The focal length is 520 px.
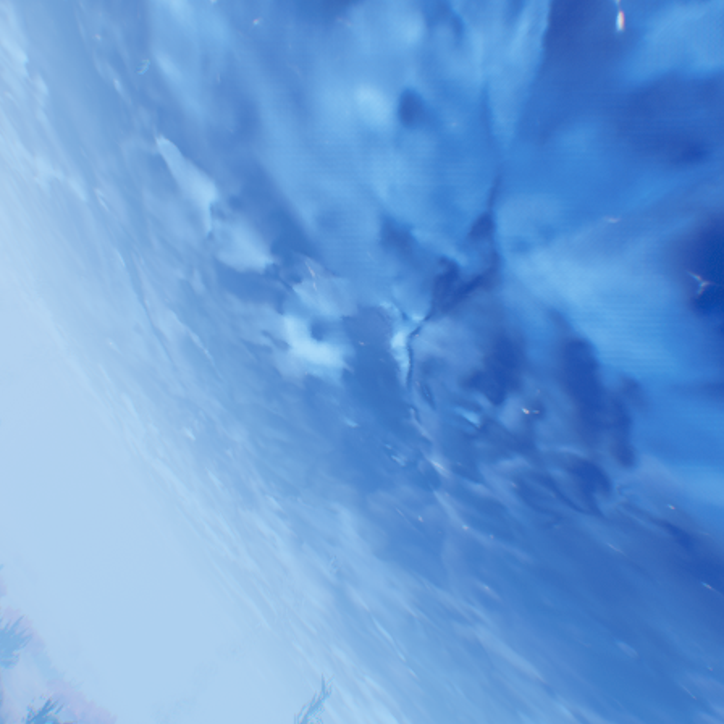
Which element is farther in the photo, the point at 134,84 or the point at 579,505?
the point at 134,84

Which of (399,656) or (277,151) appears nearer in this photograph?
(277,151)

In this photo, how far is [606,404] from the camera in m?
8.47

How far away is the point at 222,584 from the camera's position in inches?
1976

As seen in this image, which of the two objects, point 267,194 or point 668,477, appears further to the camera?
point 267,194

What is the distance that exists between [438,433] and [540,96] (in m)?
7.42

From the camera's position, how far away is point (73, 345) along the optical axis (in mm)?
44084

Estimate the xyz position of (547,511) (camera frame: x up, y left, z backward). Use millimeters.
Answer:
(-2913, -3604, -10853)

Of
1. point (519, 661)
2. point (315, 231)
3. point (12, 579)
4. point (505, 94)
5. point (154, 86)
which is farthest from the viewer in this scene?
point (12, 579)

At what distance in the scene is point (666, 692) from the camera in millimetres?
11276

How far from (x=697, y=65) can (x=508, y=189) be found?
2.59m

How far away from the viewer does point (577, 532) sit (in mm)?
10553

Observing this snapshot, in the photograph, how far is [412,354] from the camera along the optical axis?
11.2m

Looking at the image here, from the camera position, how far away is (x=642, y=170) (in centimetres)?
629

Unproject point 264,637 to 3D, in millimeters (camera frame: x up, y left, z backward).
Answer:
(-24394, 8956, -47386)

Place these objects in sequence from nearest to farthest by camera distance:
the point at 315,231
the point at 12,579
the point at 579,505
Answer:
the point at 579,505
the point at 315,231
the point at 12,579

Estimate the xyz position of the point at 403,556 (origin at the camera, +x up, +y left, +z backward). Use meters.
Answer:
(-6.05, -1.20, -16.91)

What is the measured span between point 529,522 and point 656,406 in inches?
179

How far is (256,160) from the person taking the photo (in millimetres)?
11363

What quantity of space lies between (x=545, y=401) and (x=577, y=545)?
337 centimetres

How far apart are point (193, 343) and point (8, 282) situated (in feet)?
162

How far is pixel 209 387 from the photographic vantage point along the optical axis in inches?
877

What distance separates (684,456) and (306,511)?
51.8ft
